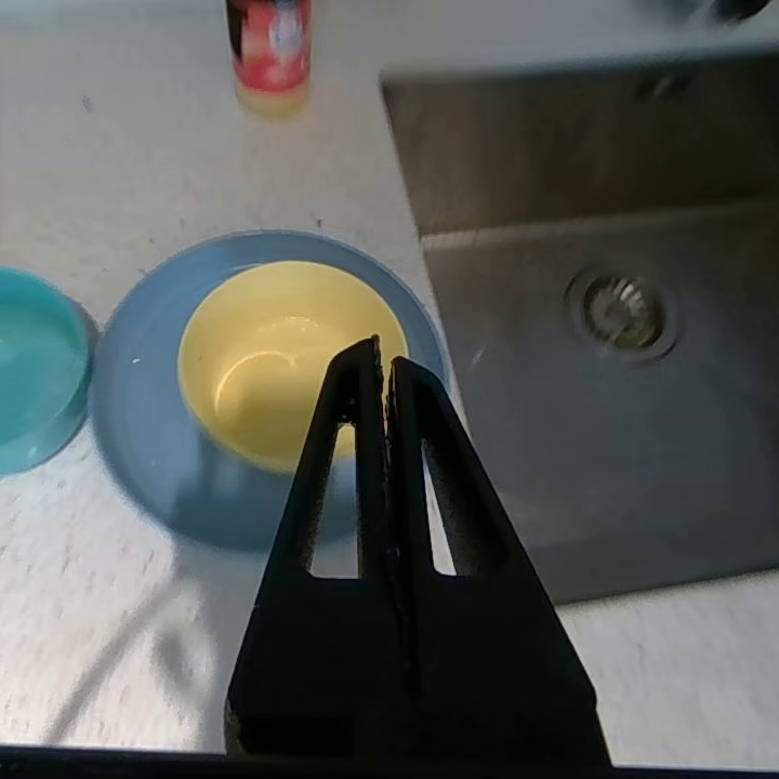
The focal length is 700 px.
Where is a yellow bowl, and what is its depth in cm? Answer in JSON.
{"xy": [290, 312], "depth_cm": 42.1}
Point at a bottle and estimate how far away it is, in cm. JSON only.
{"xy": [266, 44], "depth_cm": 46.7}
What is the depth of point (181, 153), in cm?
51.1
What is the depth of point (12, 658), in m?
0.353
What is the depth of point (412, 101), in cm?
58.5
